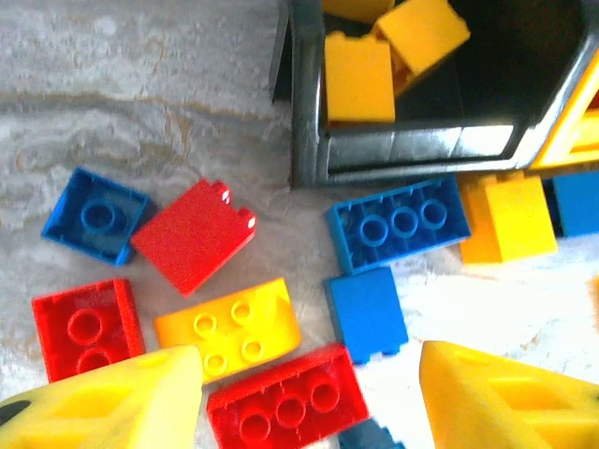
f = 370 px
Q: Need the left-right offset of the blue brick at <381, 228> wrt the fingertips. [centimeters] A rough figure will do. Answer in JSON. Positive means right.
A: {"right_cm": 3}
Q: Say how far the tool tip is from the yellow lego at <244, 329>. [centimeters] A rough figure will do. Answer in JSON.
A: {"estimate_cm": 7}
Q: The distance from the gripper fingertips to the blue lego at <365, 311> is what? [centimeters] A rough figure will do. Answer in JSON.
A: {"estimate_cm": 8}
Q: How far back from the lens is the blue brick at <381, 228>? [centimeters] A rough figure will do. Answer in JSON.
A: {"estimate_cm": 17}
